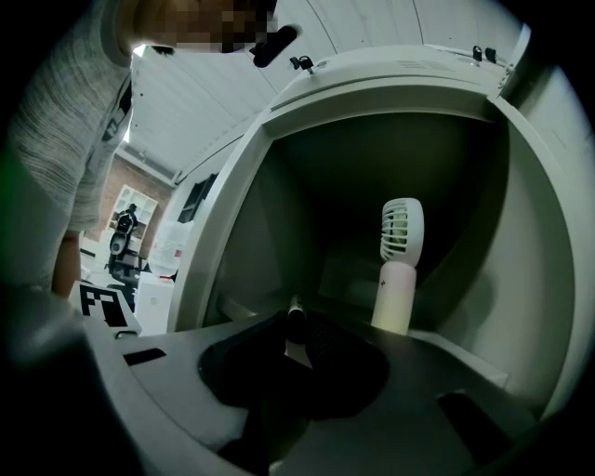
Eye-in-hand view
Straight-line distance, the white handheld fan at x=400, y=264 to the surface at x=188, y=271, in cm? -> about 17.5 cm
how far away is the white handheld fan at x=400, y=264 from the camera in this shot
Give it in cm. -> about 9.3 cm
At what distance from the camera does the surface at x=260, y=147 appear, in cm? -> about 15.0 cm
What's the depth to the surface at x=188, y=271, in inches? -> about 4.1 in
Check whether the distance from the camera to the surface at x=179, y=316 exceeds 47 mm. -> yep
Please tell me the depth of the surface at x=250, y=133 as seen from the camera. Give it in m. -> about 0.148 m
